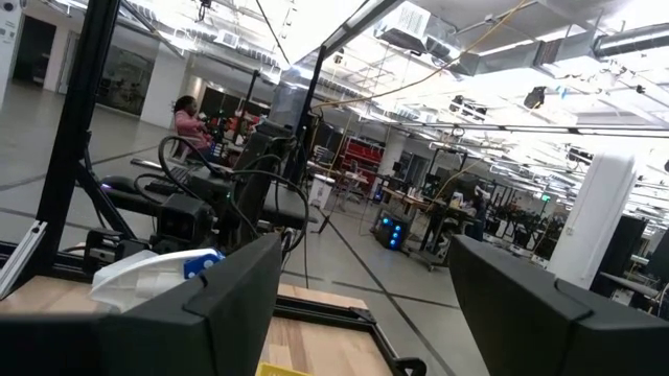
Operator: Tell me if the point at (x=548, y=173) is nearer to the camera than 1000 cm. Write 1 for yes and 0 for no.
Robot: 1
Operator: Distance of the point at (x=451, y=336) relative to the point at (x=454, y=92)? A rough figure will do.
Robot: 384 cm or so.
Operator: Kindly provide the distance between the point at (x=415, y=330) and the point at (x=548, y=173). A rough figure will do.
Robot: ~410 cm
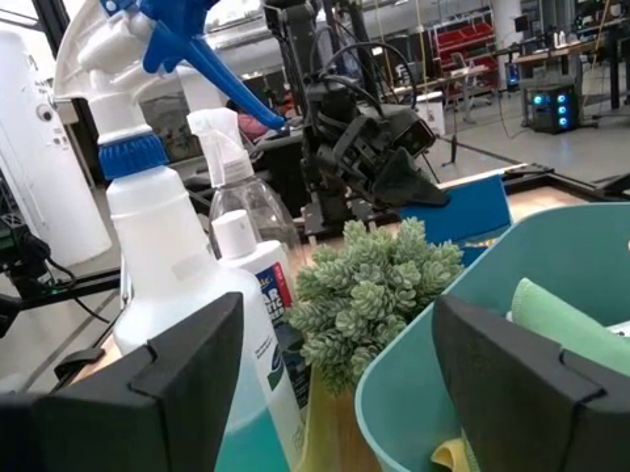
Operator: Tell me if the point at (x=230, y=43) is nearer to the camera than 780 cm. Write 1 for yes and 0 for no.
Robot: 1
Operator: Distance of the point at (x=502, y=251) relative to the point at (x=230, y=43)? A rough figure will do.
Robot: 528 cm or so.
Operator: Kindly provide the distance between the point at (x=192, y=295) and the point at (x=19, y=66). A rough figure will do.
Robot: ~486 cm
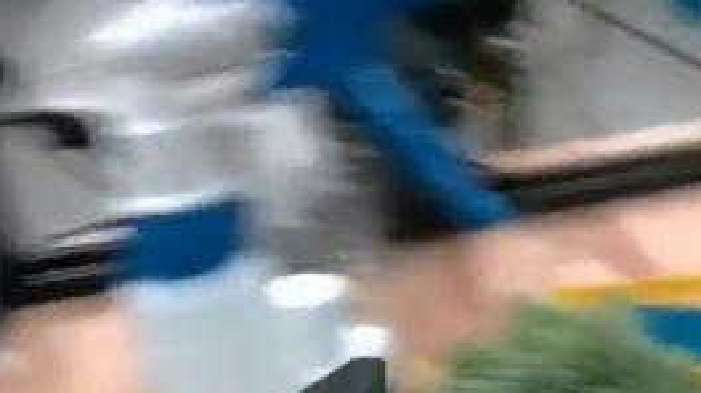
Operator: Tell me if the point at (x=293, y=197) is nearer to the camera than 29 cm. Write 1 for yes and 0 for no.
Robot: 0
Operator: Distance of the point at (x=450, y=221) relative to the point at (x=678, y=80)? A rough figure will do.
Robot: 361 cm or so.
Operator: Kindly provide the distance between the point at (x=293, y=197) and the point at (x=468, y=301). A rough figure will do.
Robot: ~34 cm
